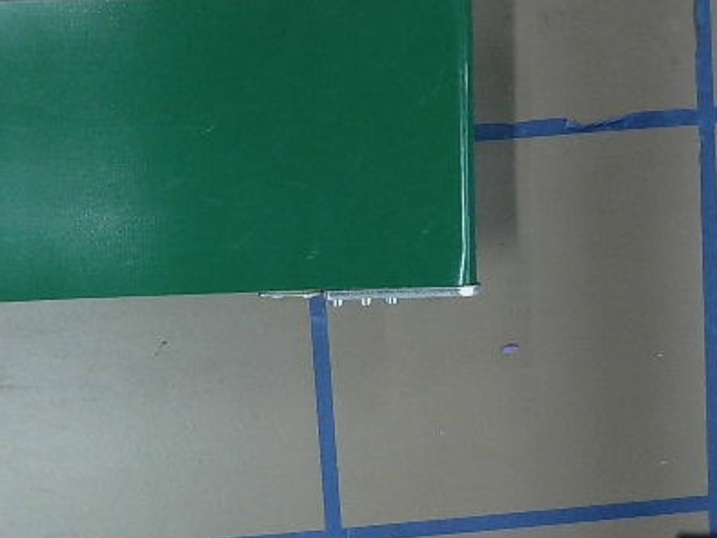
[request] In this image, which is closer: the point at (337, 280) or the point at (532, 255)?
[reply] The point at (337, 280)
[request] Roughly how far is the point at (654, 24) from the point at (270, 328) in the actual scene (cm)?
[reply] 28.8cm
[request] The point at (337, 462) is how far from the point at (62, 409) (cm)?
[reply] 16.8cm
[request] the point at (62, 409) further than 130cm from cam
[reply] No
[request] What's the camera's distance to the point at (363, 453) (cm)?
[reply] 51.6cm
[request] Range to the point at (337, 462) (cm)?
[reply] 51.6cm
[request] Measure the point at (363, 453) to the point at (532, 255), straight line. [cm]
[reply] 15.8cm
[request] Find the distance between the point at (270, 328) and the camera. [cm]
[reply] 50.2cm
